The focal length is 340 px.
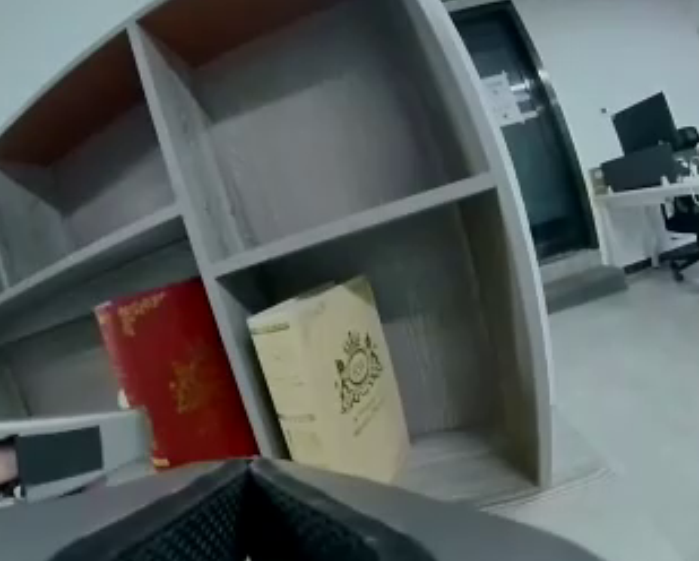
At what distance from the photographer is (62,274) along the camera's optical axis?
0.309 m

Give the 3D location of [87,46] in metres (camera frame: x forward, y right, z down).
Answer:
(0.373, -0.387, -0.383)

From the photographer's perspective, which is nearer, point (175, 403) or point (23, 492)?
point (23, 492)

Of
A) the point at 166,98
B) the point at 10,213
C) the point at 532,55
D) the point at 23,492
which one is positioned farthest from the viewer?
the point at 532,55

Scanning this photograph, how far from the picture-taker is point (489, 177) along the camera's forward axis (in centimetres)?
25.1

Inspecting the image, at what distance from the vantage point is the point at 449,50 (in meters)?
0.241

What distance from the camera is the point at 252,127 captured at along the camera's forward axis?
383 mm

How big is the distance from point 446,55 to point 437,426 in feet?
1.298

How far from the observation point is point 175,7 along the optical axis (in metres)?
0.255

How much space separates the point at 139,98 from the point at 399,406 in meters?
0.513

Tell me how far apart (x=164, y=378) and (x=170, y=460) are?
0.081 meters

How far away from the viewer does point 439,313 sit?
403 mm

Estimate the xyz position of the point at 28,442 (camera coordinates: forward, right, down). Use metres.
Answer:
(0.079, -0.109, 0.059)

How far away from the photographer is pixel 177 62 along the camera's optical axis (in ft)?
1.053

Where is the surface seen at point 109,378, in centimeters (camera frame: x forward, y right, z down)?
(45.0, -38.1, 16.3)

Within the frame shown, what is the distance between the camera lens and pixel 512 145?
2.769 m

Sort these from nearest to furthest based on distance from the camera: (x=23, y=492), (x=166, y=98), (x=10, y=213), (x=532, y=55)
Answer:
(x=23, y=492) → (x=166, y=98) → (x=10, y=213) → (x=532, y=55)

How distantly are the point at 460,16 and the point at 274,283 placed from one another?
10.898 ft

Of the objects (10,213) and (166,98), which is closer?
(166,98)

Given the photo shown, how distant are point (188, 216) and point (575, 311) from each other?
9.564 feet

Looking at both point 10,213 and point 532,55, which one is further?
point 532,55

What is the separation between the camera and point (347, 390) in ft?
0.991

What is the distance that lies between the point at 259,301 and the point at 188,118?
21.5cm
